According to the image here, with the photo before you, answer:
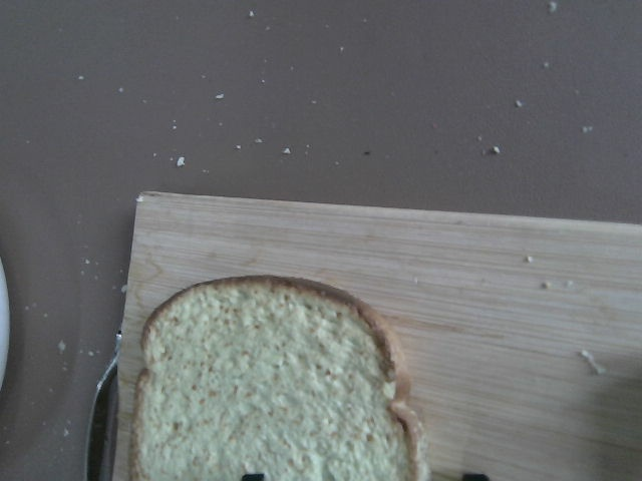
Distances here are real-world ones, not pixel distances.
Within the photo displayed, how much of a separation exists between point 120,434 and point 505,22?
0.232m

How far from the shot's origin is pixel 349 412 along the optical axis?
147 mm

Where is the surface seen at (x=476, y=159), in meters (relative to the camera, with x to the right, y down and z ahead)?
(0.057, -0.029, 0.172)

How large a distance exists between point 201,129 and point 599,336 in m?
0.184

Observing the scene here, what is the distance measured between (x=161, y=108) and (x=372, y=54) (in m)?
0.112

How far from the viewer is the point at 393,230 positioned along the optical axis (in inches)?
6.48

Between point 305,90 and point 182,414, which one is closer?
point 182,414

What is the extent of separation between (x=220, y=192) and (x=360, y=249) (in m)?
0.082

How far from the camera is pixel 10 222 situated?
0.274 metres

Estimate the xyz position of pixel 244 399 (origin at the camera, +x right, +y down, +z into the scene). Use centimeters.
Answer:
(-2.7, 5.6, 16.2)

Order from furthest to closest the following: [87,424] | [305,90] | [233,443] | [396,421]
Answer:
[87,424] > [305,90] > [233,443] > [396,421]

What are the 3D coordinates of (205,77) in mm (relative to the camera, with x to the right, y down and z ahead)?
(-57, -79, 225)

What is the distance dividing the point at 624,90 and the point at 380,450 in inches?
5.62

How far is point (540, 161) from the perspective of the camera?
0.537 feet

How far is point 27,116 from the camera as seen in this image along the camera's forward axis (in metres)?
0.276

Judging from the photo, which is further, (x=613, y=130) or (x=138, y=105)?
(x=138, y=105)

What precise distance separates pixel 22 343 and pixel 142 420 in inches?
5.11

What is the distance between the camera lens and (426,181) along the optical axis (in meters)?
0.179

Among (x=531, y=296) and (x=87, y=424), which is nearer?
(x=531, y=296)

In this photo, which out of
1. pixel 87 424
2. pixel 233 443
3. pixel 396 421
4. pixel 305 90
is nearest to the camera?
pixel 396 421

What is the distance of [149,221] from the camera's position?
208 mm

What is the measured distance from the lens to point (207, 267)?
0.194 metres

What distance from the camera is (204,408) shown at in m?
0.168
